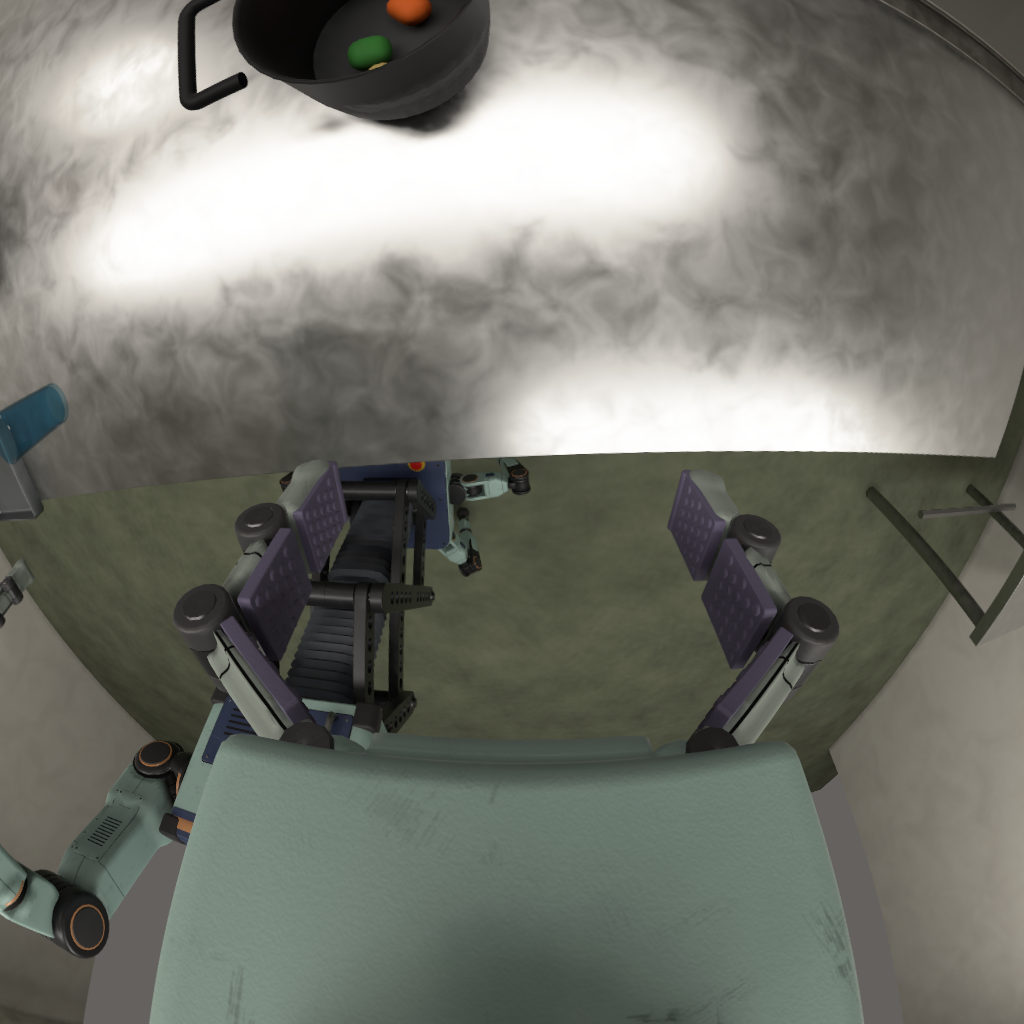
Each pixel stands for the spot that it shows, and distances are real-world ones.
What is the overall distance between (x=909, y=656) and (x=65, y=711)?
685.6 cm

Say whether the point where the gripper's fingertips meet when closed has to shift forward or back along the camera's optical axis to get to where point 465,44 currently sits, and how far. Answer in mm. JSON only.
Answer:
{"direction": "forward", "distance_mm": 76}

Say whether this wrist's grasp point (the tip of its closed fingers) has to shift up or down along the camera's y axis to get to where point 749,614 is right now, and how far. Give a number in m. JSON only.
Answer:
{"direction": "down", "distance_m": 0.030}

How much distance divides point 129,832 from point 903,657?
13.309ft

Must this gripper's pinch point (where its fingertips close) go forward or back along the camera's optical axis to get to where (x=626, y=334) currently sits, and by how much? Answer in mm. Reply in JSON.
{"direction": "forward", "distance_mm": 313}

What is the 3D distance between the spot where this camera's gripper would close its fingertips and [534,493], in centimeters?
146.1

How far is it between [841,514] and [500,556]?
59.77 inches

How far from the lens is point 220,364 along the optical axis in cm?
46.2

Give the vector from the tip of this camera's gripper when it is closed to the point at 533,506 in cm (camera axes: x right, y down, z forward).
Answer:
(7.8, -1.4, 148.9)

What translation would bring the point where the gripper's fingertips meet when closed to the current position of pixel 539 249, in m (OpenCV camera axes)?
(0.029, -0.258, 0.264)

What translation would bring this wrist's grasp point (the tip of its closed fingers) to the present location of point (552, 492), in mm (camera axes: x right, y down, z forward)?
(144, -63, 1455)

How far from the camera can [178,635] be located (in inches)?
85.61

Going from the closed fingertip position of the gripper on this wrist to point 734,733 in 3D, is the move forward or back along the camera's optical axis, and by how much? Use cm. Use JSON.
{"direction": "back", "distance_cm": 7.2}

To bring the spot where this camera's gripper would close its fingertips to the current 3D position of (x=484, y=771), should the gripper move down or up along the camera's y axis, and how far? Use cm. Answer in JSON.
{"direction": "down", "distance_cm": 3.6}

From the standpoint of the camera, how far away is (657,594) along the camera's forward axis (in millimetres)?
1888

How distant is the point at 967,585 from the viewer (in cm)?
182.9

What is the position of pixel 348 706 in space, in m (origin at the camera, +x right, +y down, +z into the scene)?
(-0.239, 0.284, 0.592)

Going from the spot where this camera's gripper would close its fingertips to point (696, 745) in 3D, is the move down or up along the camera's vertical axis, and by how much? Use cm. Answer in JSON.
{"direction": "down", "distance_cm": 3.7}

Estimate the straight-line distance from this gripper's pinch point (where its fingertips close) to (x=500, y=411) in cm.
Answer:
38.3

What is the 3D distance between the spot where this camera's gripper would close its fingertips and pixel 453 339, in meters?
0.371
